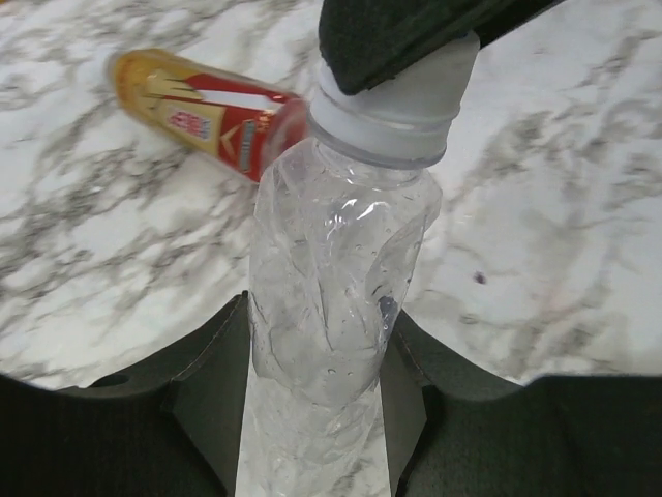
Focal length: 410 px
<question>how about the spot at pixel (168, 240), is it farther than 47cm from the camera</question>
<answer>No.</answer>
